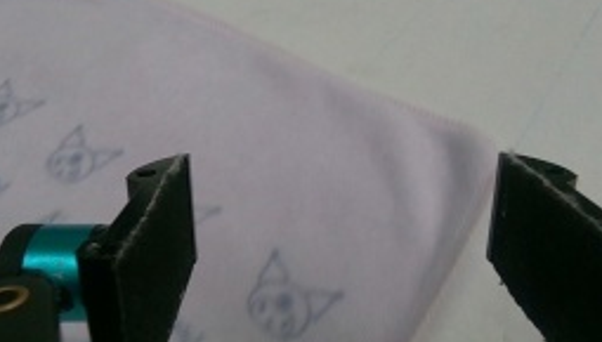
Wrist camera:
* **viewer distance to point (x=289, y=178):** 19.7 cm
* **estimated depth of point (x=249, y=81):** 23.1 cm
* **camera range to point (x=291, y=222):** 18.5 cm
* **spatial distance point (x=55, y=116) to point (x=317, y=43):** 12.4 cm
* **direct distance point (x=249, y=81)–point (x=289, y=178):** 5.8 cm
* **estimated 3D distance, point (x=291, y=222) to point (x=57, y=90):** 13.1 cm
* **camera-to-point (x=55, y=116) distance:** 22.3 cm
